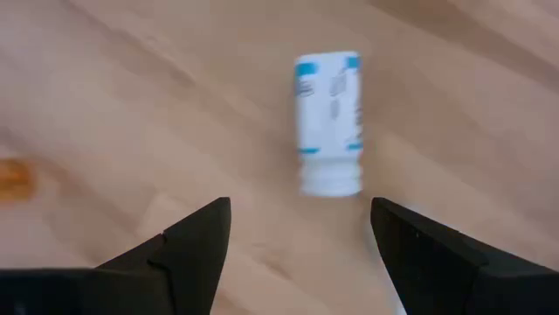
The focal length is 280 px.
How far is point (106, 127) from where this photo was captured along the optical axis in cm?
23.3

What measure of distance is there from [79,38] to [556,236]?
0.386 m

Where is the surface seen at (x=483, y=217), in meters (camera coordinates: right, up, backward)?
(0.148, -0.041, -0.202)

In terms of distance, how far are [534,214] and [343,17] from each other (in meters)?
0.192

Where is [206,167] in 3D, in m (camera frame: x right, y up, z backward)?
(-0.055, -0.006, -0.225)

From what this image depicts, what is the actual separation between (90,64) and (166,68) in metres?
0.066

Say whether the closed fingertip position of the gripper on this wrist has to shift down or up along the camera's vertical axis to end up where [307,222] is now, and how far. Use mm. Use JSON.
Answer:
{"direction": "down", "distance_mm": 30}

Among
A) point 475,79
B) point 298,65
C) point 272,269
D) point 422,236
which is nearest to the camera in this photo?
point 422,236

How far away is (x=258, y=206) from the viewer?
22.3 cm

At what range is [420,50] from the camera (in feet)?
0.640

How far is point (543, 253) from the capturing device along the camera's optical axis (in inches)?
7.83

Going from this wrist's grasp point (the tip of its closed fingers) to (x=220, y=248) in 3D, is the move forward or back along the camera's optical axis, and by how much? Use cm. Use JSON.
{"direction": "back", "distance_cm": 1.8}

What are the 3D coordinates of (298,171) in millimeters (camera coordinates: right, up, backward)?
(16, -9, -216)

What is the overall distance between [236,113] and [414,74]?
0.429 ft

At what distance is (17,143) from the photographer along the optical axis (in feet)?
0.807

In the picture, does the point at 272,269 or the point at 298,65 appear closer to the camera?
the point at 298,65

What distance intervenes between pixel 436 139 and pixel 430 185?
0.107ft

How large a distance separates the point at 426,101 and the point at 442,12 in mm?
60

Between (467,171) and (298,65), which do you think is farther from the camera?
(467,171)

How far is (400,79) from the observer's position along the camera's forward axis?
199 mm

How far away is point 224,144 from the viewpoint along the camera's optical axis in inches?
8.70

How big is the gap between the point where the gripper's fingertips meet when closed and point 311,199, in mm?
109

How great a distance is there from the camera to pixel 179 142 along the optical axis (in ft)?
0.741

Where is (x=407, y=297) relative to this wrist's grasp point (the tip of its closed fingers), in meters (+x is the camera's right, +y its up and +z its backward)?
(0.028, -0.022, 0.026)

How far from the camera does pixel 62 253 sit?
0.828 feet

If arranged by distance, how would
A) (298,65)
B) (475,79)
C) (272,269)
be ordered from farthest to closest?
(272,269) > (475,79) > (298,65)

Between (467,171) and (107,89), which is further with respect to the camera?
(107,89)
